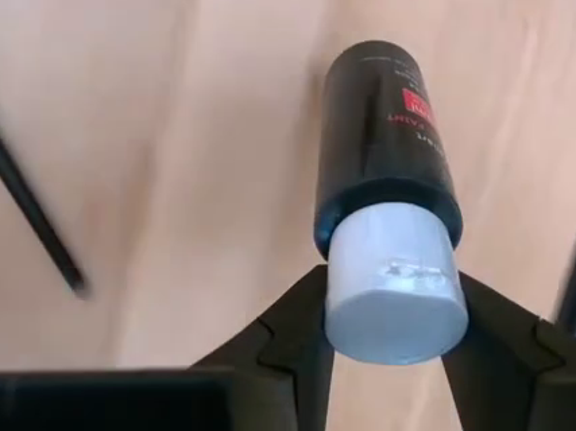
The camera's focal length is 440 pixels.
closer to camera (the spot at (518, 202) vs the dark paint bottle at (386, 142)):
the dark paint bottle at (386, 142)
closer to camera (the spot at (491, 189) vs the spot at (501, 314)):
the spot at (501, 314)
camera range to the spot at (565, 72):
18.7 cm
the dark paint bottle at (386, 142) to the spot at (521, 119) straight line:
12.7 cm
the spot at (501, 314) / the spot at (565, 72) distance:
17.0 cm
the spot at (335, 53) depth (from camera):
17.0 cm
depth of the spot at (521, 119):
18.8 cm
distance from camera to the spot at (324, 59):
17.0 cm
